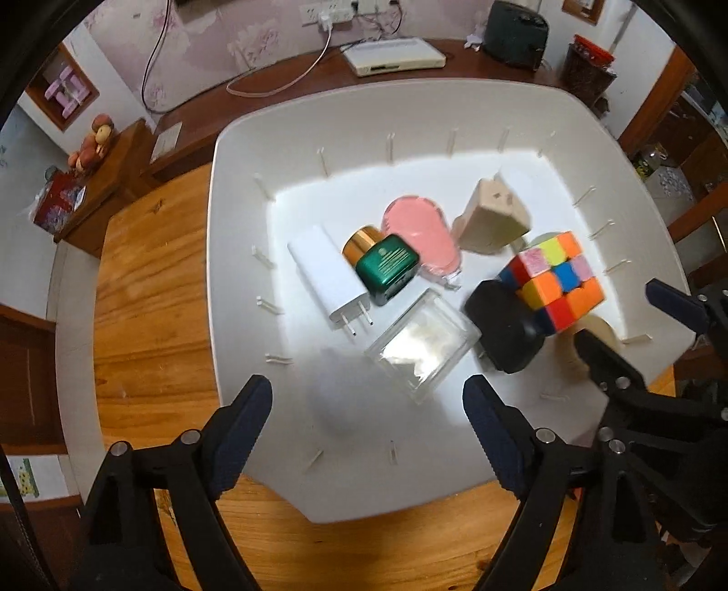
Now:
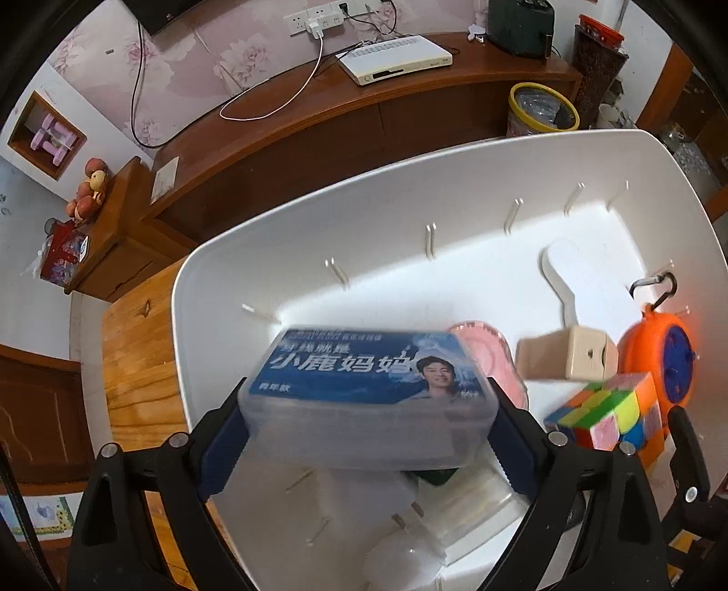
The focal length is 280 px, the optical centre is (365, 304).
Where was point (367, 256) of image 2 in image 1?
[345, 152]
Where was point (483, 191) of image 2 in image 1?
[426, 115]
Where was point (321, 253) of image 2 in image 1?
[314, 144]
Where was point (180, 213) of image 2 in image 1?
[176, 175]
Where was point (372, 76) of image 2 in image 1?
[370, 69]
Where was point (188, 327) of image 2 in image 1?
[222, 159]
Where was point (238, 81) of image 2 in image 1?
[247, 60]
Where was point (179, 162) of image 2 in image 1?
[181, 127]
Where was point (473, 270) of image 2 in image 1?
[421, 175]
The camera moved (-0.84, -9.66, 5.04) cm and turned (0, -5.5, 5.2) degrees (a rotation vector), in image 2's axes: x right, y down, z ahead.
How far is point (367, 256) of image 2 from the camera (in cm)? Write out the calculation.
Match in image 1: (345, 152)
Lens distortion: too large to triangulate
Depth by eye ~ 15.7 cm
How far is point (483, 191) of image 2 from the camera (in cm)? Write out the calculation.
Match in image 1: (426, 115)
Lens distortion: too large to triangulate
Depth by eye ~ 12.5 cm
